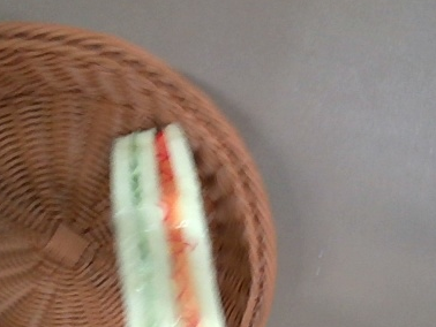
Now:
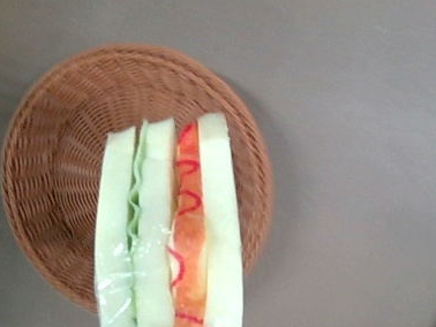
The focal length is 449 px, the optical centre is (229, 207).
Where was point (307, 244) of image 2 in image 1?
[314, 324]
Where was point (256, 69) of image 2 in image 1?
[247, 70]
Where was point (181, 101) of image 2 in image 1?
[129, 118]
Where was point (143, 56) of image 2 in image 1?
[64, 46]
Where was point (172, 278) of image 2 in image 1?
out of view
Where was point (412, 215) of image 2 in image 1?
out of view
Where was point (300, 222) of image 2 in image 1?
[305, 294]
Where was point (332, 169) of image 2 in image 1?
[355, 221]
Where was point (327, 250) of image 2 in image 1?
out of view
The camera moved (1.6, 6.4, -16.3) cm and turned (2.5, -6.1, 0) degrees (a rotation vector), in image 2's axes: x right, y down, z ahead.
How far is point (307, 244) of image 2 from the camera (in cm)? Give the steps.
Same point in image 1: (314, 324)
Lens distortion: small
With the camera's turn undone = (314, 324) rotated by (-2.5, 6.1, 0) degrees = (366, 349)
Parallax in y = 349 - 244 = 105 px
Pixels from centre = 349 - 207 = 142 px
Depth = (focal length * move down - pixels from centre * move ahead) / parallax = (449 * 6.4 - 142 * (-16.3)) / 105 = (2873.6 - (-2314.6)) / 105 = 5188.2 / 105 = 49.4 cm
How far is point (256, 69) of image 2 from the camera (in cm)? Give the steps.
Same point in image 1: (247, 70)
Lens distortion: small
With the camera's turn undone = (247, 70) rotated by (-2.5, 6.1, 0) degrees = (295, 90)
Parallax in x = 295 - 256 = 39 px
Pixels from centre = 295 - 229 = 66 px
Depth = (focal length * move right - pixels from centre * move ahead) / parallax = (449 * 1.6 - 66 * (-16.3)) / 39 = (718.4 - (-1075.8)) / 39 = 1794.2 / 39 = 46.0 cm
